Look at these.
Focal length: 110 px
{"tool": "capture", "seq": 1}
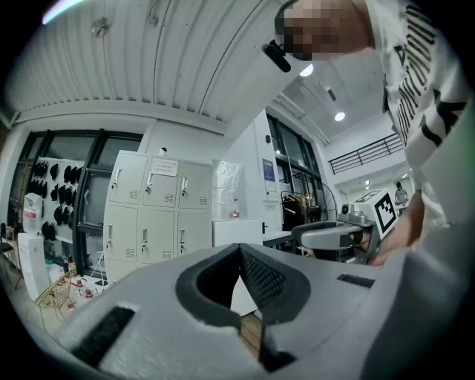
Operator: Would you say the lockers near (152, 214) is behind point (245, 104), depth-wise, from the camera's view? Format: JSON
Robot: {"estimate": false}
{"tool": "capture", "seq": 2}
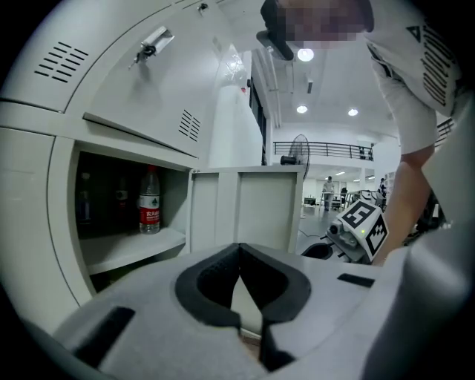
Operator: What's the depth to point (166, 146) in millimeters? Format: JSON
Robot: {"estimate_mm": 196}
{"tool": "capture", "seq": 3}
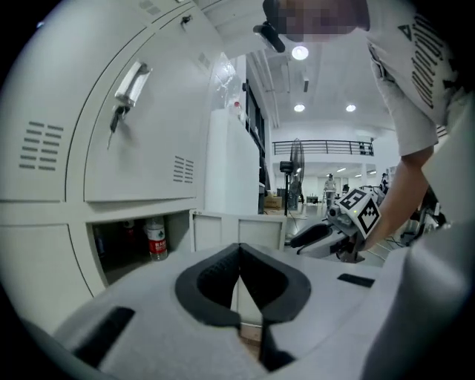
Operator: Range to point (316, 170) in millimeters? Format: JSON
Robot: {"estimate_mm": 5828}
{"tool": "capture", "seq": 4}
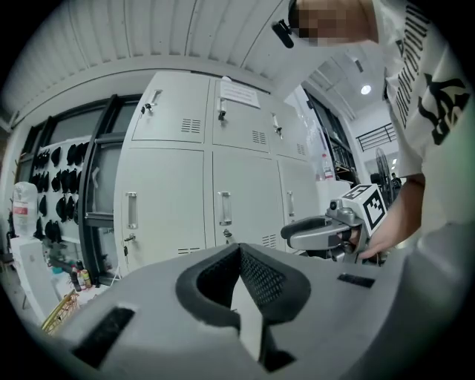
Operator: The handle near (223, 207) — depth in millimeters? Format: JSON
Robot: {"estimate_mm": 362}
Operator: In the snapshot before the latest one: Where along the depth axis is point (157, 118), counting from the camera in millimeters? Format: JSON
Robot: {"estimate_mm": 183}
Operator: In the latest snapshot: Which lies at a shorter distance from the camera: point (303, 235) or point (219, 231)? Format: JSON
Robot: {"estimate": "point (303, 235)"}
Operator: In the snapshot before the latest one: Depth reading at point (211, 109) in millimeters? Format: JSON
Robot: {"estimate_mm": 371}
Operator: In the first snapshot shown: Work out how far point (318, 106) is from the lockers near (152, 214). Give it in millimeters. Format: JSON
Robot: {"estimate_mm": 5867}
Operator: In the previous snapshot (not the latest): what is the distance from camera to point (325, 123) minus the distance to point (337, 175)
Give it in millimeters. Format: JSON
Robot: {"estimate_mm": -748}
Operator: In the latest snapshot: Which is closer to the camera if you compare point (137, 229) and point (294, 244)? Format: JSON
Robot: {"estimate": "point (294, 244)"}
